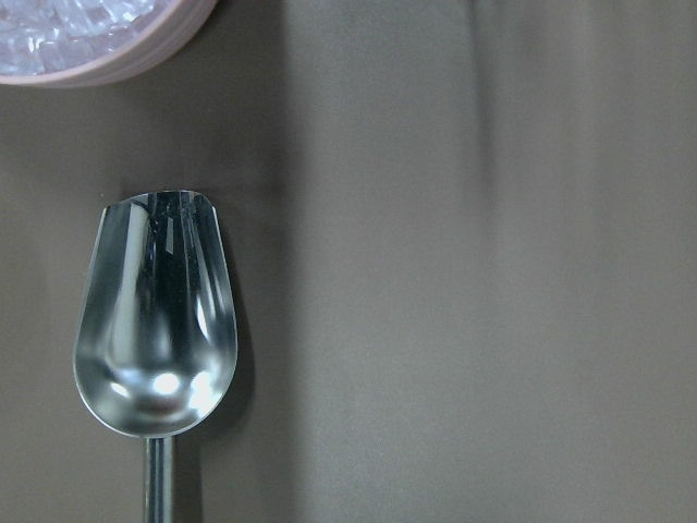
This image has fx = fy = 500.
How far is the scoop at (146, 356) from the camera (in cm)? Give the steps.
Real span ~ 9.5 cm
Endpoints: (74, 356), (235, 356)
Span in pixels = 235 - 74 = 161 px
Distance from the camera = focal length * real span / span in pixels = 500 * 9.5 / 161 = 29.5 cm
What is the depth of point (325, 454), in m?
0.337
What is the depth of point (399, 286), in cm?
32.7
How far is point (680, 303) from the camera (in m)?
0.321
